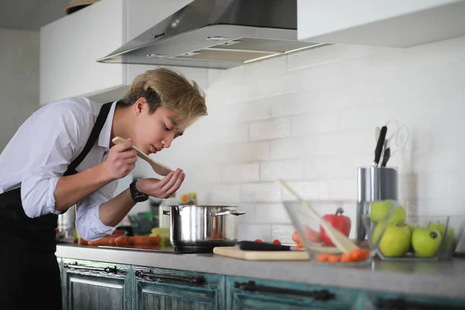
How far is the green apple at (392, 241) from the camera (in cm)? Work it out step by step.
Opposite edges: (394, 225), (394, 257)
Physical size ≈ 10.1 cm
Size in pixels = 257 − 225 = 32 px
Focal length ≈ 670 px
Depth = focal length × physical size ÷ size in pixels = 670 × 10.1 ÷ 32 = 211.5 cm
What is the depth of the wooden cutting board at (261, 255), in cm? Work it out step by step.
Opposite edges: (212, 251), (309, 257)
Physical size ≈ 31.4 cm
Size in pixels = √((309 − 212)² + (257 − 251)²) = 97 px
Depth = focal length × physical size ÷ size in pixels = 670 × 31.4 ÷ 97 = 216.9 cm
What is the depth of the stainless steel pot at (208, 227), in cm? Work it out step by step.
Opposite edges: (162, 212), (245, 213)
Physical size ≈ 32.9 cm
Size in pixels = √((245 − 162)² + (213 − 212)²) = 83 px
Depth = focal length × physical size ÷ size in pixels = 670 × 32.9 ÷ 83 = 265.6 cm
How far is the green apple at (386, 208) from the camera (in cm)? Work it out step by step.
Opposite edges: (370, 209), (406, 213)
Physical size ≈ 10.9 cm
Size in pixels = √((406 − 370)² + (213 − 209)²) = 36 px
Depth = focal length × physical size ÷ size in pixels = 670 × 10.9 ÷ 36 = 202.9 cm
